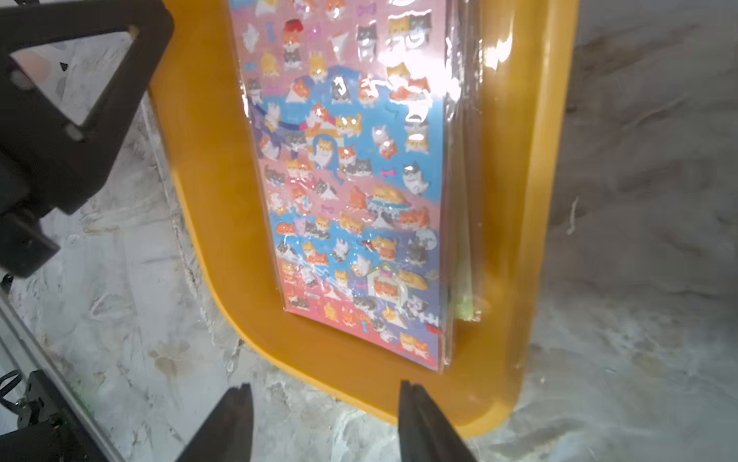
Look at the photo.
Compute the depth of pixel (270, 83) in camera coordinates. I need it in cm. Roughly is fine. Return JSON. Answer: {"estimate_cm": 16}
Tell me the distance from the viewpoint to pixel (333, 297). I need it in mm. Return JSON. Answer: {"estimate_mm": 195}
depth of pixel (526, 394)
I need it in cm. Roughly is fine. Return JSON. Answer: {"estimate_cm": 19}
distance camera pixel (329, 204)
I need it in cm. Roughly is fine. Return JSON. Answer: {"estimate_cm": 17}
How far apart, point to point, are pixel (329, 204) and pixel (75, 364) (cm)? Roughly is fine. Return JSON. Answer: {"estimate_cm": 40}
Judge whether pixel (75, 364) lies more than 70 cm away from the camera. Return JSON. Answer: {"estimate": false}
